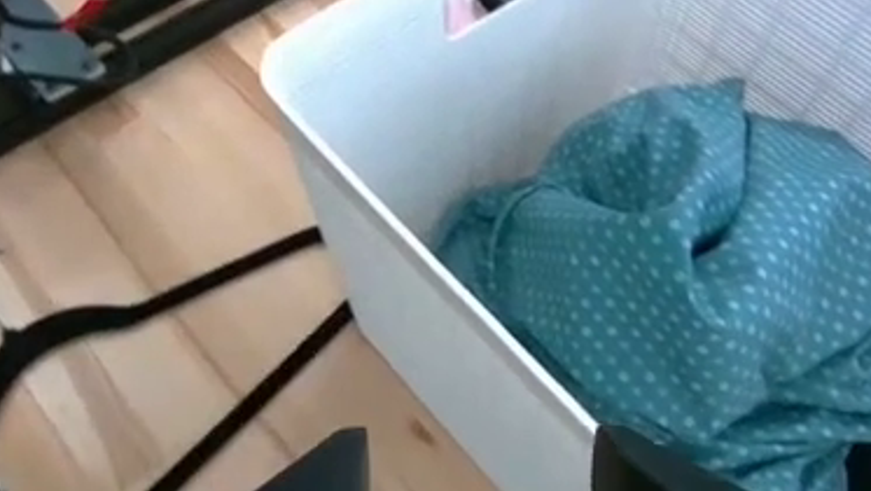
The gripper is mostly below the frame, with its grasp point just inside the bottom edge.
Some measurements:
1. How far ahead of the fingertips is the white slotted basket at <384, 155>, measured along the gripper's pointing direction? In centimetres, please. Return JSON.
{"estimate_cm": 31.7}
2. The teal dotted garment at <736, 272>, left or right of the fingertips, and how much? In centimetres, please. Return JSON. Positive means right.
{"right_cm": 10.5}
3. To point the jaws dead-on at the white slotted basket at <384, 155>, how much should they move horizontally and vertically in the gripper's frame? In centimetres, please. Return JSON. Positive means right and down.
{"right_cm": -3.4, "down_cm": -0.3}
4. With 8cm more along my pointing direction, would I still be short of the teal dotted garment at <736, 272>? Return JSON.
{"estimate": true}
